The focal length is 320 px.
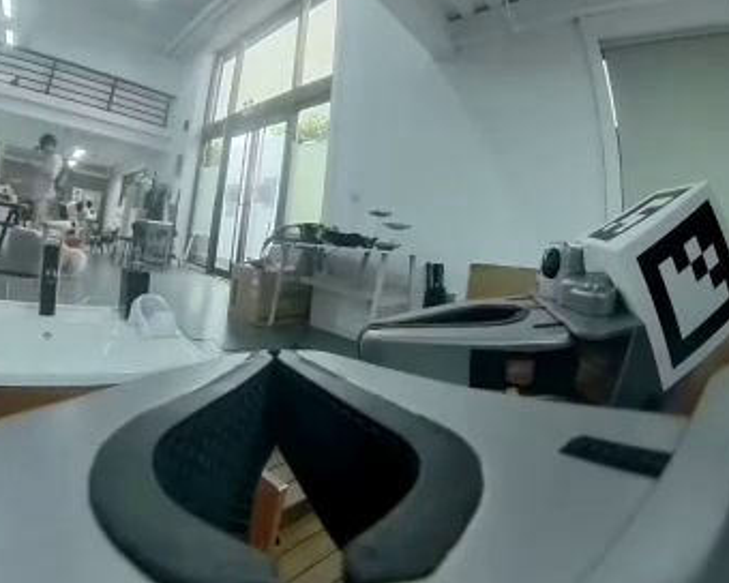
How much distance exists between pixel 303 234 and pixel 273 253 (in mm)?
568

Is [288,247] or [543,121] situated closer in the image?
[543,121]

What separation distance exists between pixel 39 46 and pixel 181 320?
20.159ft

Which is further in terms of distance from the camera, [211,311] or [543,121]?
[211,311]

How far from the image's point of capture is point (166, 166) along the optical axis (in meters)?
5.05

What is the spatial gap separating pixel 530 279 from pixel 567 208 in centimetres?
51.4

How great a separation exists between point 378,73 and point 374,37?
1.479 feet

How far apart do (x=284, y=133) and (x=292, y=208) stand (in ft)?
3.50

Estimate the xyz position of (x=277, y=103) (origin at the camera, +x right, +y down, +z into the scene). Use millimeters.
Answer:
(-1088, -2529, 3786)

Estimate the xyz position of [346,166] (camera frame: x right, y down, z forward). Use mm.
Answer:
(-139, -1189, 2977)

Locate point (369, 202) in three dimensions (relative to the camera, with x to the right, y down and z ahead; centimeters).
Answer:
(6.7, -78.3, 287.5)

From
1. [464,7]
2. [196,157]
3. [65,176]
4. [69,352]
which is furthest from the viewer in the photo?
[196,157]

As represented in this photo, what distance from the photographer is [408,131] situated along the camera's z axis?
8.534 ft

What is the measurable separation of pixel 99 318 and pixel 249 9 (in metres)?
5.66

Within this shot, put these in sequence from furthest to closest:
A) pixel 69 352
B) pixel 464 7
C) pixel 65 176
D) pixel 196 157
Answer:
1. pixel 196 157
2. pixel 65 176
3. pixel 464 7
4. pixel 69 352

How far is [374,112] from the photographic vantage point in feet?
9.05

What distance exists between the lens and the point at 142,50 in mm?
4250

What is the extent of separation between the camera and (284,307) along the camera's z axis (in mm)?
2858

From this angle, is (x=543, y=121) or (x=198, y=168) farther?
(x=198, y=168)

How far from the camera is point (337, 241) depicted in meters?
2.31

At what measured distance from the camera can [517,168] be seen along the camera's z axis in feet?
7.21

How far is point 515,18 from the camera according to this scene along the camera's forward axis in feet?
6.18

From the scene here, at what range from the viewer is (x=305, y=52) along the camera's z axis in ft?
11.72
